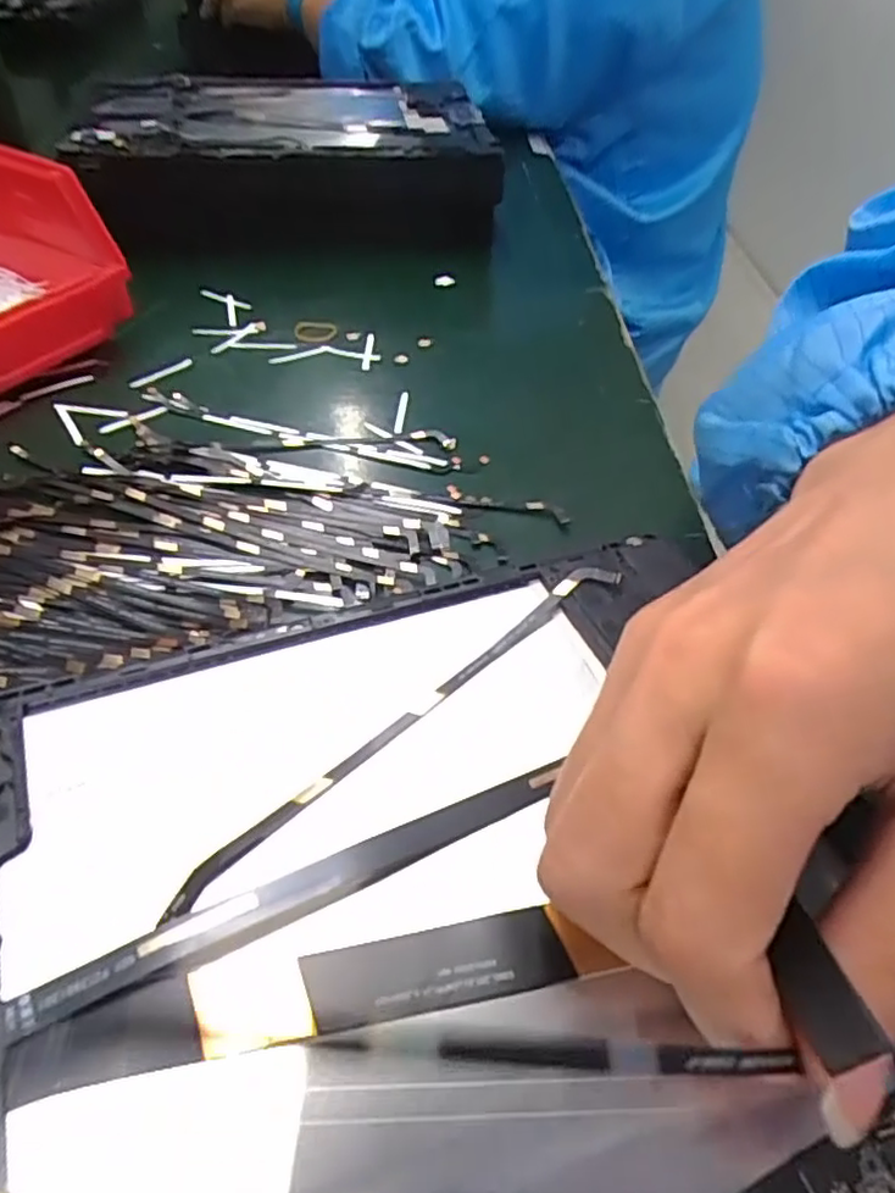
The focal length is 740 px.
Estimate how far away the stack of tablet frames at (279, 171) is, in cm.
46.8
